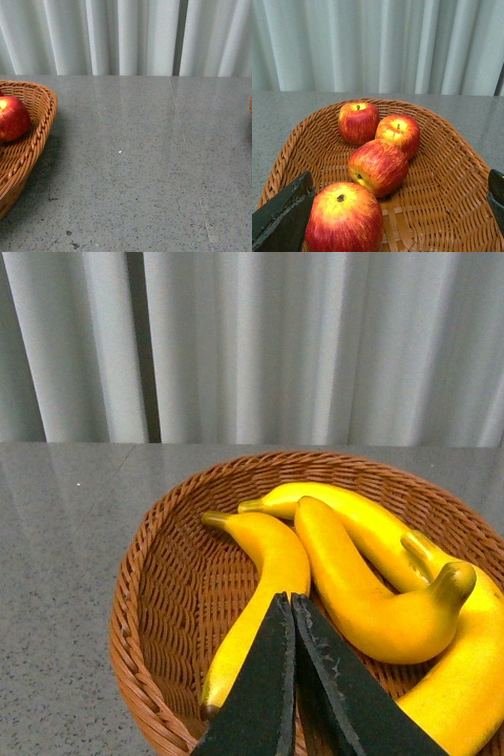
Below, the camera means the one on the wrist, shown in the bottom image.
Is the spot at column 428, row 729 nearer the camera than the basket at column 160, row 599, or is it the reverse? The spot at column 428, row 729.
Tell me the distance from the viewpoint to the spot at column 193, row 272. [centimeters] 54.6 cm.
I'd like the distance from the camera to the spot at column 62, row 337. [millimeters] 576 mm.
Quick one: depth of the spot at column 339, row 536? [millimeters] 319 mm.
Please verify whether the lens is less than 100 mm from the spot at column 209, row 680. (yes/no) No.
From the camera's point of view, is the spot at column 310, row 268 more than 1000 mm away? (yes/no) No.
